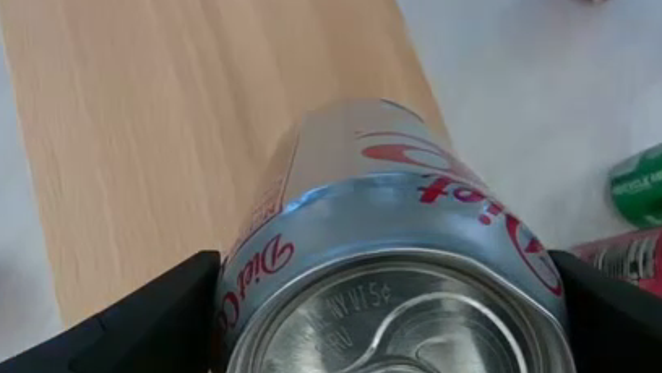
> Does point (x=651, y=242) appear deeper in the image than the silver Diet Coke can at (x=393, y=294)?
yes
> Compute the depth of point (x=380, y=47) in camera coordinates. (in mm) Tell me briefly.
It's about 274 millimetres away.
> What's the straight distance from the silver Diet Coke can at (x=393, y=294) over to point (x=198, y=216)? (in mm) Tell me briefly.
About 169 millimetres.
